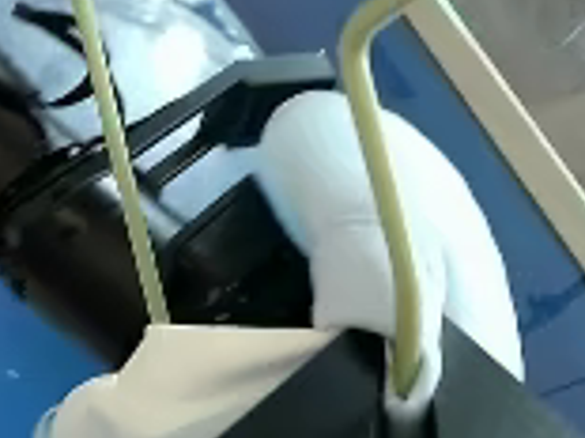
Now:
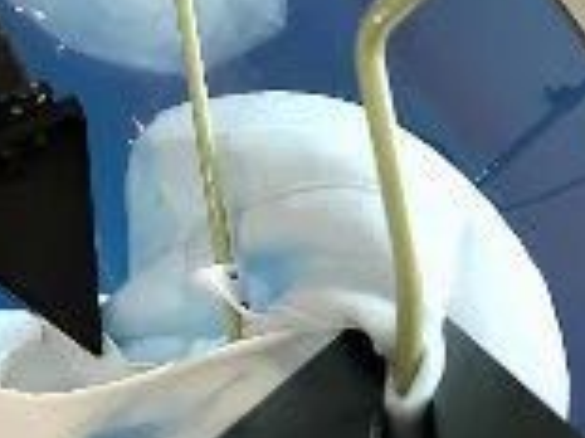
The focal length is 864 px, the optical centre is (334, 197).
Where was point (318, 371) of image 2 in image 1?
on the gripper
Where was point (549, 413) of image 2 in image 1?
on the gripper
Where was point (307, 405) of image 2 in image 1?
on the gripper
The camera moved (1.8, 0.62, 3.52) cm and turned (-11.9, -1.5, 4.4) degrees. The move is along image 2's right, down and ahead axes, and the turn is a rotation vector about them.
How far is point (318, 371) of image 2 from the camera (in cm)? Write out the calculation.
Match in image 1: it moves with the camera, so can't triangulate
Estimated depth ≈ 13.0 cm
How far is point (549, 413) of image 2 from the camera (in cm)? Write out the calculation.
Match in image 1: it moves with the camera, so can't triangulate
Estimated depth ≈ 11.7 cm
